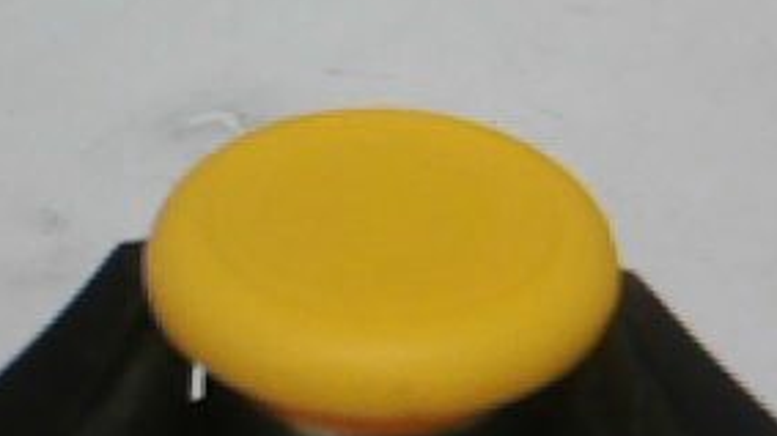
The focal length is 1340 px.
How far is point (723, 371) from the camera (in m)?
0.10
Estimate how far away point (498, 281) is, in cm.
10.2
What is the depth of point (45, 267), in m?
0.28
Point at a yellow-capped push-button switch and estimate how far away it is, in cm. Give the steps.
Location: (383, 272)
Edge pixels: (146, 274), (619, 274)
Size in the image = 619 - 146 = 473 px
Actual size ≈ 3.7 cm
Distance = focal length × actual size / size in the image = 1340 × 3.7 / 473 = 10.5 cm
